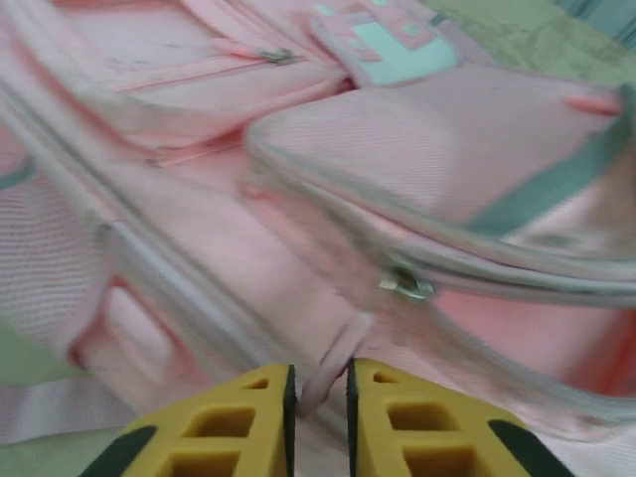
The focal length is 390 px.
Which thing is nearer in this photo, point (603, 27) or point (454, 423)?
point (454, 423)

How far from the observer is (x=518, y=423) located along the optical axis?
0.203ft

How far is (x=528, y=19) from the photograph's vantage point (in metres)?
0.471

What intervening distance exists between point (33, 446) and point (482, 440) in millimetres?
216

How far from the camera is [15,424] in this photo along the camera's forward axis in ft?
0.602

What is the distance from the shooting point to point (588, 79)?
1.438 feet

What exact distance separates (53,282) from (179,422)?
0.383 ft

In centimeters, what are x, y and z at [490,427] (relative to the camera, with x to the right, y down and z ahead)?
(2.8, 3.0, 6.0)

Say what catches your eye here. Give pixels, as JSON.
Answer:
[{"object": "metal slider", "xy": [407, 284]}]

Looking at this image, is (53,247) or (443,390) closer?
(443,390)

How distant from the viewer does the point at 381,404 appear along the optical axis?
0.069m

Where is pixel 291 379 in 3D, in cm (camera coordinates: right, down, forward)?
(-0.5, 3.0, 8.2)

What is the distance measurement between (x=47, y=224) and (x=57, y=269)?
20 millimetres

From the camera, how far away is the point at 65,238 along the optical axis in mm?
152

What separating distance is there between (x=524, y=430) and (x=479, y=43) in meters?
0.463

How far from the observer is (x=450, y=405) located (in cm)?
6.8

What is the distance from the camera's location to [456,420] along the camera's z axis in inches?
2.49

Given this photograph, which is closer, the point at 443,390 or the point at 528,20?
the point at 443,390
